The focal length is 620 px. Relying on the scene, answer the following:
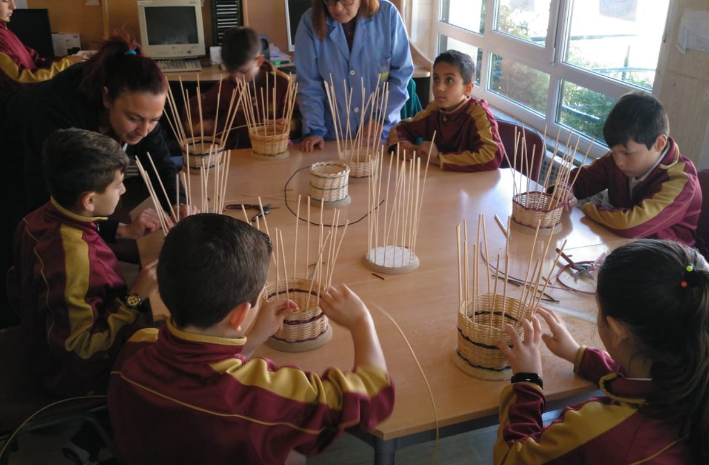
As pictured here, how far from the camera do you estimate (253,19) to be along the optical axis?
4496 millimetres

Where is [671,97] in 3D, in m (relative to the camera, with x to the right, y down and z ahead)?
(1.28, -0.55, 2.51)

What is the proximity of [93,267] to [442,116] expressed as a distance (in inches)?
66.0

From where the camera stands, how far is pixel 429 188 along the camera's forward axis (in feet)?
7.65

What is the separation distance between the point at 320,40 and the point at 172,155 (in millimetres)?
1352

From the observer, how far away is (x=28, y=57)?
335cm

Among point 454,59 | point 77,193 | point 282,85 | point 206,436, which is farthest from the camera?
point 282,85

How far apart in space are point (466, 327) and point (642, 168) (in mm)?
1078

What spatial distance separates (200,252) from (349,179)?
4.57 ft

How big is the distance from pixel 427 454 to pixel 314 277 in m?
1.00

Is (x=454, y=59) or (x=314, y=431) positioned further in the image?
(x=454, y=59)

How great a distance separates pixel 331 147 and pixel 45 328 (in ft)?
5.12

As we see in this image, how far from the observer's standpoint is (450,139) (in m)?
2.69

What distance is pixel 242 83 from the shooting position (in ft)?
9.14

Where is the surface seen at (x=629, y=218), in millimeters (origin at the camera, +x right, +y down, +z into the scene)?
(852, -43, 1912)

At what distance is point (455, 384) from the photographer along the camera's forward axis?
127 cm

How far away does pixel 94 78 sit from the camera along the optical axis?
1.84 m

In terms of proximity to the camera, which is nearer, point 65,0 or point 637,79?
point 637,79

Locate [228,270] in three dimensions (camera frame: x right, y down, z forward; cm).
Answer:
(-22, 7, 106)

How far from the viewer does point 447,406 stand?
1.21m

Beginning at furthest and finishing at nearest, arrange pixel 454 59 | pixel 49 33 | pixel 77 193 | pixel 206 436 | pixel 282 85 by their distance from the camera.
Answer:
pixel 49 33, pixel 282 85, pixel 454 59, pixel 77 193, pixel 206 436

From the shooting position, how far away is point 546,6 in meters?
3.50

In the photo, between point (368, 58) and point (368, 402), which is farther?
point (368, 58)
